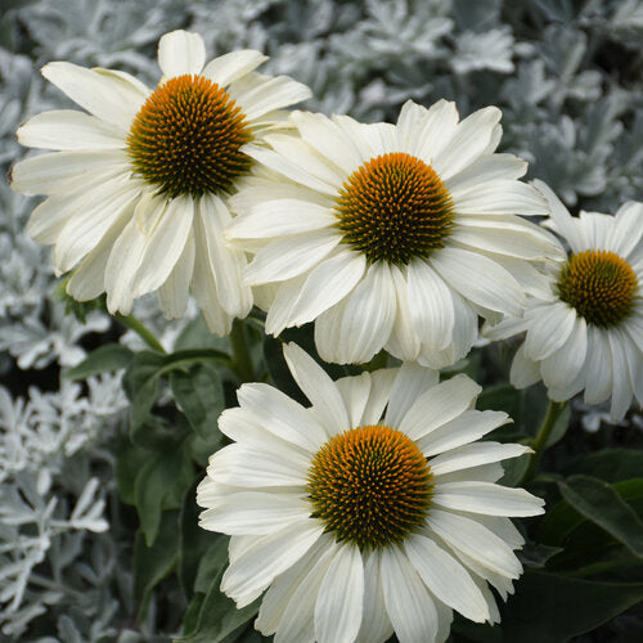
<question>Which lies at a shorter distance from the camera: the green stem at (543, 437) or the flower disc florets at (371, 486)?</question>
<answer>the flower disc florets</answer>
<question>the white petal at (224, 257) further than 90 centimeters from cam
True or false?</question>
<answer>false</answer>
<question>Range to the white coneflower flower at (392, 232)?</question>
<answer>35.0 centimeters</answer>
